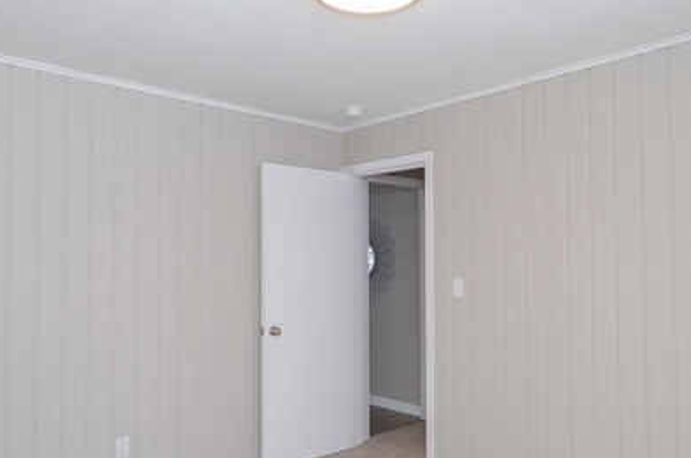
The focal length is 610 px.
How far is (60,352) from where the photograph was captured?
3.23 m

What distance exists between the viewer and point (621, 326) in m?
2.91

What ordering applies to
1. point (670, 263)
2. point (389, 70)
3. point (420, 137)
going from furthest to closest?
point (420, 137)
point (389, 70)
point (670, 263)

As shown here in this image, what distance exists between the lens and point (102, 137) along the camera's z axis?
11.2 feet

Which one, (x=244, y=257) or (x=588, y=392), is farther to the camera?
(x=244, y=257)

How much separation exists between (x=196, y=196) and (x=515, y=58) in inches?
79.6

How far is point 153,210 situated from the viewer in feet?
11.8

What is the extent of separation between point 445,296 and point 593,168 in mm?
1213

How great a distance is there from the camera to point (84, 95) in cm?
337

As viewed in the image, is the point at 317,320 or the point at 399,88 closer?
the point at 399,88

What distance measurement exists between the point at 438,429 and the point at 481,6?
2534 mm

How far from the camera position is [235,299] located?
3.96 m

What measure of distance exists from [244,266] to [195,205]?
52 cm

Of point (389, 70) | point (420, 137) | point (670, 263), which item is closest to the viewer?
point (670, 263)

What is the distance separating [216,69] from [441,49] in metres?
1.19

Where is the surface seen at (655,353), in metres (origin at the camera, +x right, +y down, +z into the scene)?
(1.45, 0.58, 2.78)

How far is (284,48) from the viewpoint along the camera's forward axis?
9.55 ft

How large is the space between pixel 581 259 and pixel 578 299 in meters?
0.21

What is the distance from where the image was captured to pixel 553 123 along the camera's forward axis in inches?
127

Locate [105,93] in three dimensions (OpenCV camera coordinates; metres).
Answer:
(-1.32, -0.75, 3.44)

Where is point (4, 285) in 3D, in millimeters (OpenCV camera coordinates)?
(-1686, 284, 3073)

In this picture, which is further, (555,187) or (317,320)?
(317,320)

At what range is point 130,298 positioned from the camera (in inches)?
137
